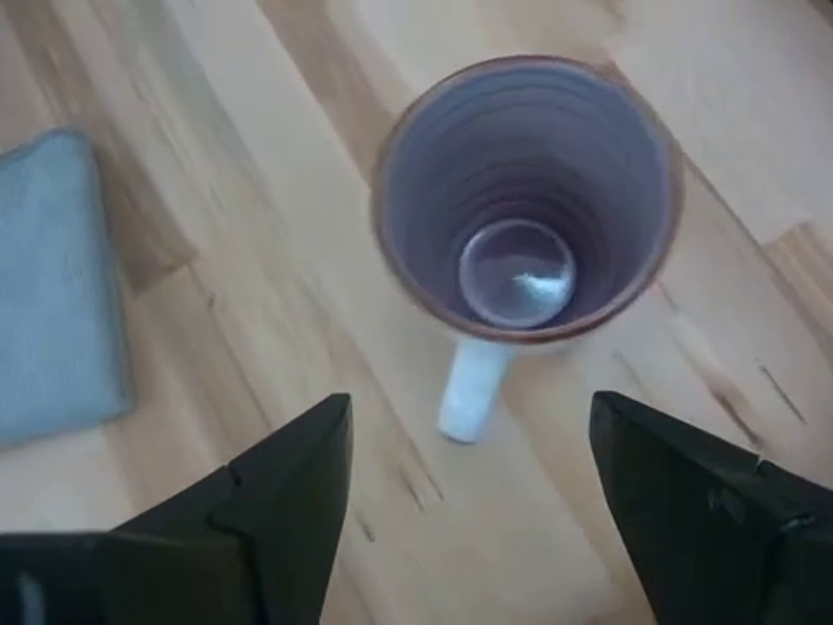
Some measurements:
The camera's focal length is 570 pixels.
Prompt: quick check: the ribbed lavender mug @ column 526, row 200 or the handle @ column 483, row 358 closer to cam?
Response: The handle

